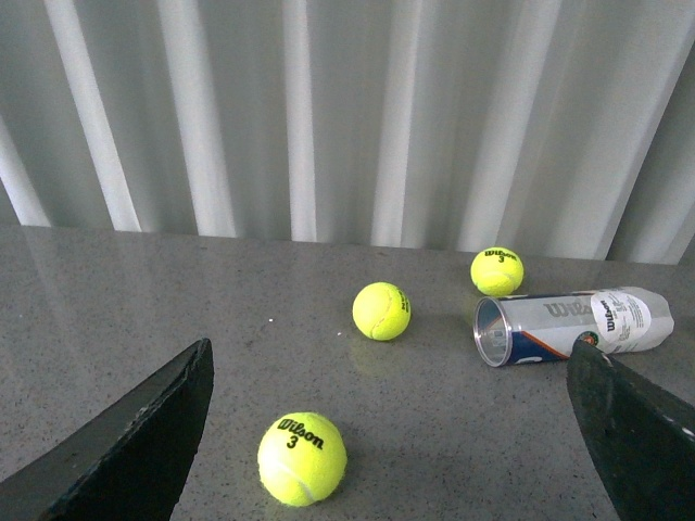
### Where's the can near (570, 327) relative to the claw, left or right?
From what I can see, right.

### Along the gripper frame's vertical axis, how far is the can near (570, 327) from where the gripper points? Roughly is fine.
Move the gripper 8 in down.

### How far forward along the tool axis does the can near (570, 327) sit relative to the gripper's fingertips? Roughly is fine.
The can near (570, 327): 11 in.

